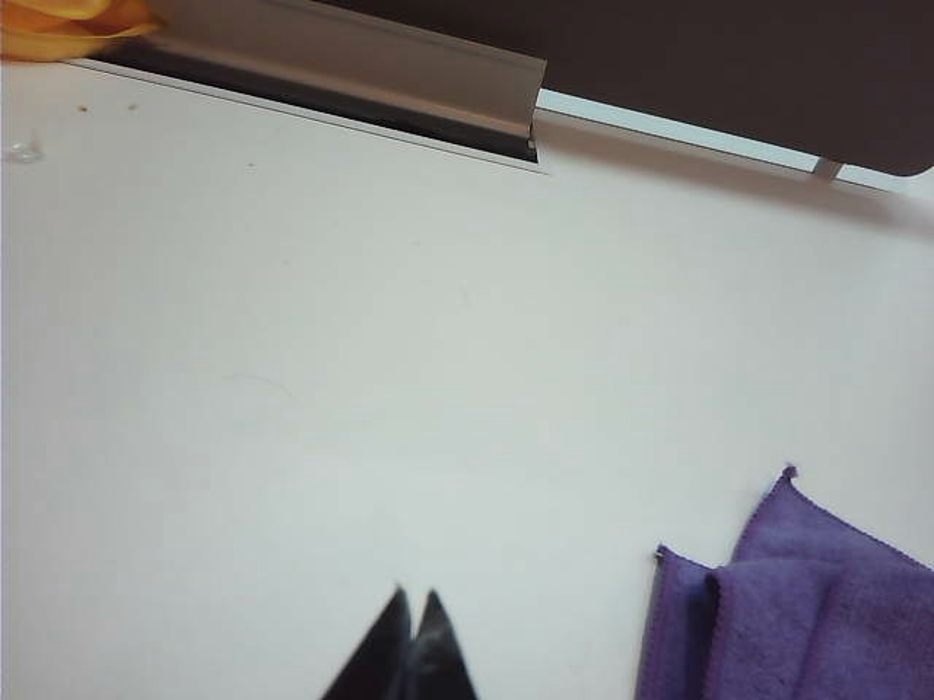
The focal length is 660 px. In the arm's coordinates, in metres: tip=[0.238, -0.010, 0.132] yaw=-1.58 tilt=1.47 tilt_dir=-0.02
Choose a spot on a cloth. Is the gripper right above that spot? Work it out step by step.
Cloth: pixel (819, 613)
Going straight down, the gripper lands: below the image
Offset right in the image: about 0.153 m
Offset up in the image: about 0.089 m
Image right, in the arm's axes = (cos(yaw), sin(yaw)) = (cos(-1.58), sin(-1.58)) = (-0.009, -1.000)
Image up, in the arm's axes = (-sin(yaw), cos(yaw)) = (1.000, -0.009)
Move = offset right * image right + offset up * image up = 0.153 * (-0.009, -1.000) + 0.089 * (1.000, -0.009) = (0.088, -0.154) m
Goal = tip + move = (0.238, -0.010) + (0.088, -0.154) = (0.326, -0.164) m
Distance to move = sqrt(0.088^2 + (-0.154)^2) = 0.177 m
Lined up (within 0.02 m)? 0.177 >= 0.02, so no
